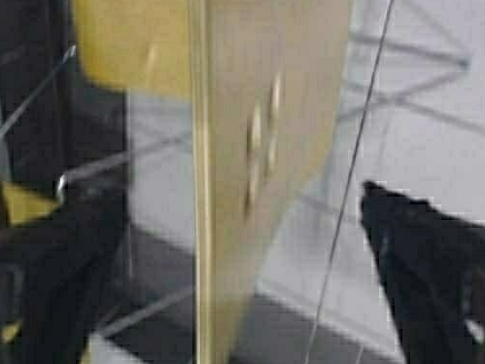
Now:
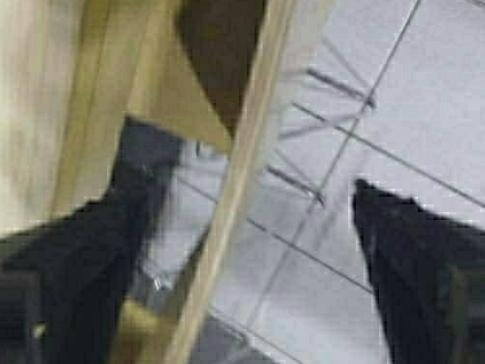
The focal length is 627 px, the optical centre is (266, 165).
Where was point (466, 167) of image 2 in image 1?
out of view
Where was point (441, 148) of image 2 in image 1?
out of view
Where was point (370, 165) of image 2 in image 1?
[458, 130]
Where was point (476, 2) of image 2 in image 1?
out of view
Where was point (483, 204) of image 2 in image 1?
out of view
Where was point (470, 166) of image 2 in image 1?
out of view
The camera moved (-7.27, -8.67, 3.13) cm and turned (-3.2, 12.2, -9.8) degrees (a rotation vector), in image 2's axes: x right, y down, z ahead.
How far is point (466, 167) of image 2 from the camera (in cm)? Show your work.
Match in image 1: out of view, so can't triangulate
Depth ≈ 101.5 cm
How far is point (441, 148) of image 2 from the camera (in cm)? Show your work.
Match in image 1: out of view, so can't triangulate
Depth ≈ 101.7 cm
